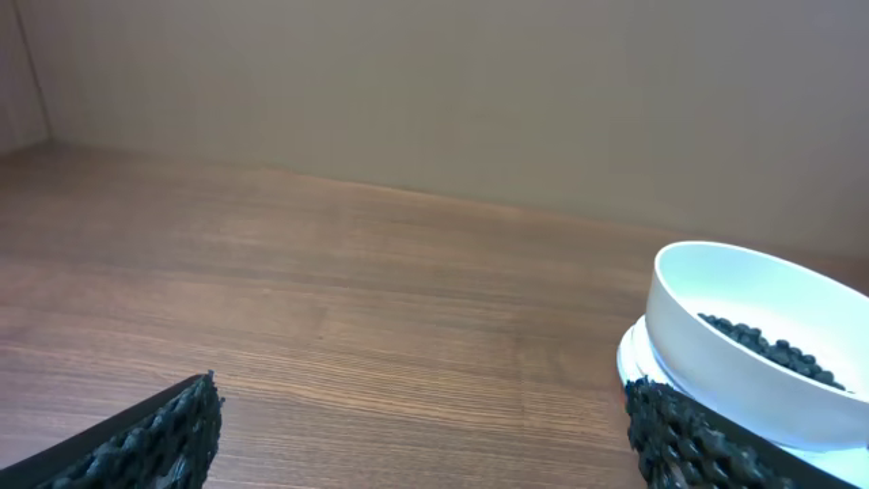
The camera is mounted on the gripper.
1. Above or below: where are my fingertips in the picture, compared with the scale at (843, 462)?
The fingertips appear above the scale at (843, 462) in the picture.
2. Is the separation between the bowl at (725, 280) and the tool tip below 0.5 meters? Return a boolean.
True
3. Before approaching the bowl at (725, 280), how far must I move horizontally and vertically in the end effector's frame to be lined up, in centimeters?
Move 24.4 centimeters to the right and 11.5 centimeters down.
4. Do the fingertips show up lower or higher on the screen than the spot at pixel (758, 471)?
The fingertips are higher in the photo.
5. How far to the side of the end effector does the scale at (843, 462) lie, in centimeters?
Just about 26.1 centimeters to the right.
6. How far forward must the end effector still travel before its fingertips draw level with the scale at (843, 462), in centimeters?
Roughly 12.0 centimeters.
